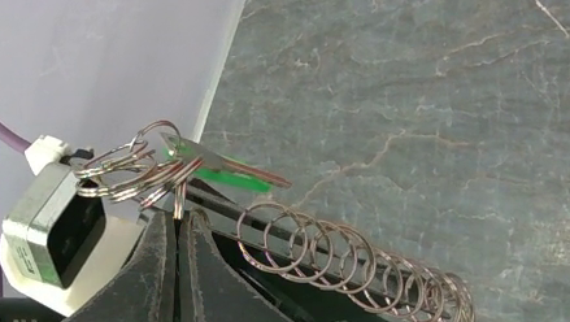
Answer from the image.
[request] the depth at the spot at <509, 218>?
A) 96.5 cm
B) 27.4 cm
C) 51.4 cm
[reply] C
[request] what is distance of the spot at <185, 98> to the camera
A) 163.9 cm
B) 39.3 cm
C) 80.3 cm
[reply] C
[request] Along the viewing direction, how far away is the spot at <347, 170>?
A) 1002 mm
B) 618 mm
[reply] B
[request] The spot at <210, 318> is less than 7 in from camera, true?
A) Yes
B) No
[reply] A
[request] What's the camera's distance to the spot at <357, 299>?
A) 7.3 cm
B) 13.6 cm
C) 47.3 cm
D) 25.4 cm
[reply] D
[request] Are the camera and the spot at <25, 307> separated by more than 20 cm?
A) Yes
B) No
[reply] A
